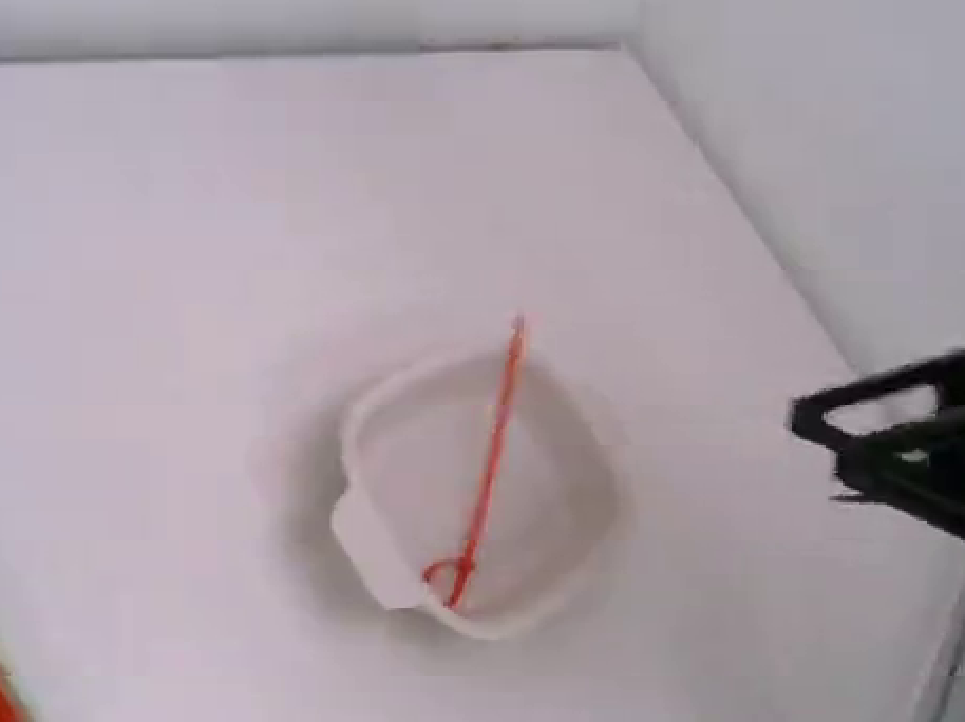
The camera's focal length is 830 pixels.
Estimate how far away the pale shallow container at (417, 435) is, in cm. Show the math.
Physical size ≈ 15.0 cm
Edges: (401, 372), (542, 620)
Size in the image = √((542 − 401)² + (620 − 372)²) = 285 px
Depth = focal length × physical size / size in the image = 830 × 15.0 / 285 = 43.7 cm
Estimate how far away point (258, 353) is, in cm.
44.0
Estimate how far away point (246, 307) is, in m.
0.449
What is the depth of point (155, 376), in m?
0.399
